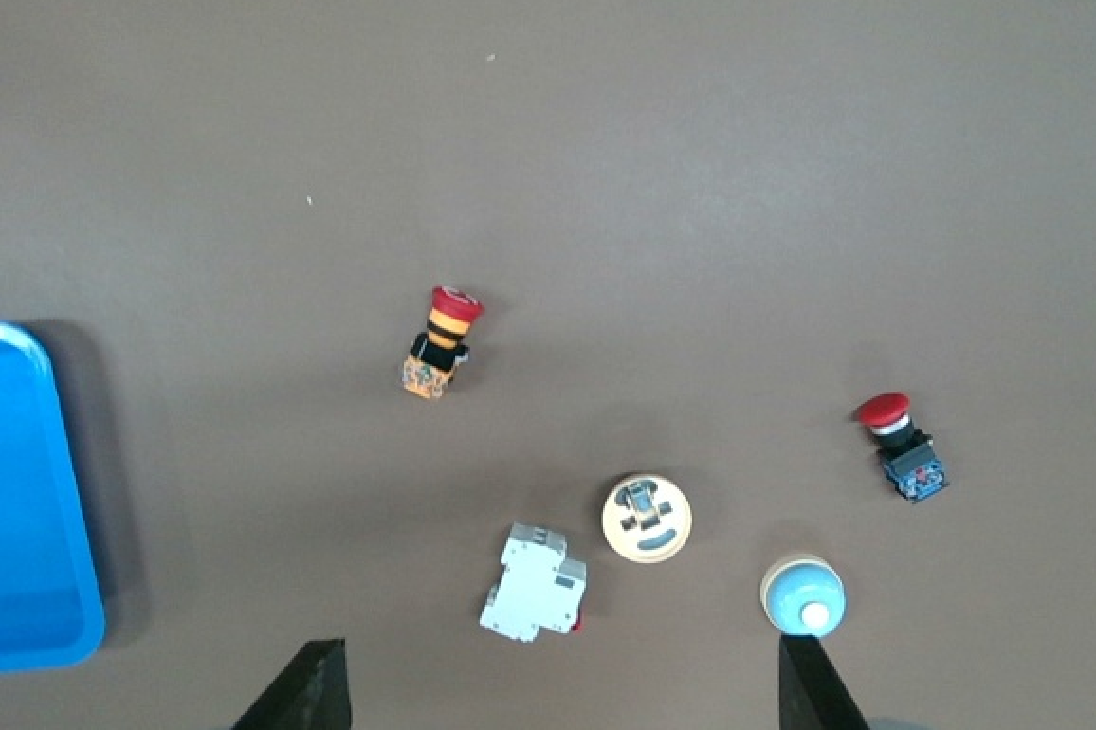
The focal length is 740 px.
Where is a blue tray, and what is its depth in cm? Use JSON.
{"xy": [52, 617], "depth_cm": 57.4}
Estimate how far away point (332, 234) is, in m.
0.54
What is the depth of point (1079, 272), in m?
0.55
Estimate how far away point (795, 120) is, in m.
0.53
